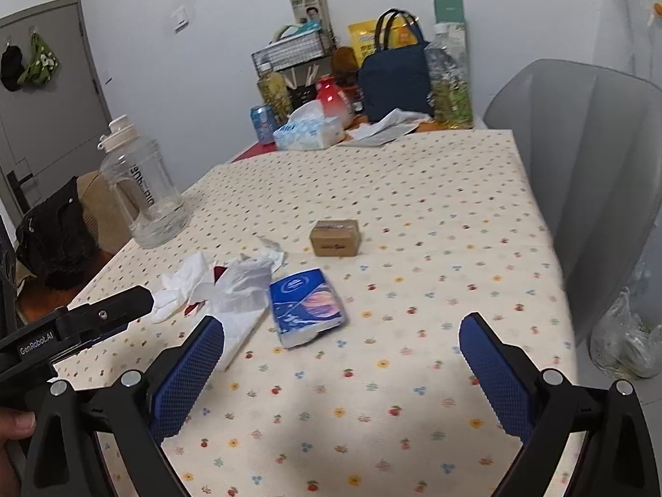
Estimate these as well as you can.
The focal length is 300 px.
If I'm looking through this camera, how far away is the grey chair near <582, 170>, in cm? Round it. Approx. 44 centimetres
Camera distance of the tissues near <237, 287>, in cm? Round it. Approx. 24 centimetres
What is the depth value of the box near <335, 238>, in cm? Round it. Approx. 30 centimetres
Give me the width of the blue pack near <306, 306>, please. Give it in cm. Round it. Approx. 6 centimetres
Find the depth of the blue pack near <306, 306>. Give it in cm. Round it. Approx. 23 centimetres
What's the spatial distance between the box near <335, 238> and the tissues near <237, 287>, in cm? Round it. Approx. 11 centimetres
